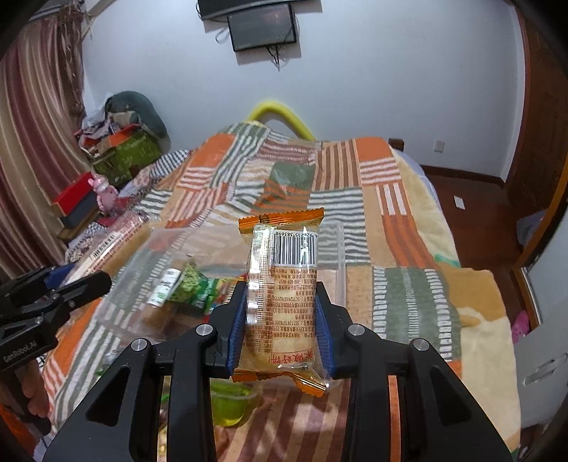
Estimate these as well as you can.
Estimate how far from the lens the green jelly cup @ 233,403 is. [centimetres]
14
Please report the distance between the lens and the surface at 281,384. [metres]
0.17
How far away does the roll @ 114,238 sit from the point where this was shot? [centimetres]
14
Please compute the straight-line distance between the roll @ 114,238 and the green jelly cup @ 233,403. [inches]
6
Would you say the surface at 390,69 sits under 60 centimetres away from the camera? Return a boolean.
False
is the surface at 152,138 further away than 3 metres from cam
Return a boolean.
False
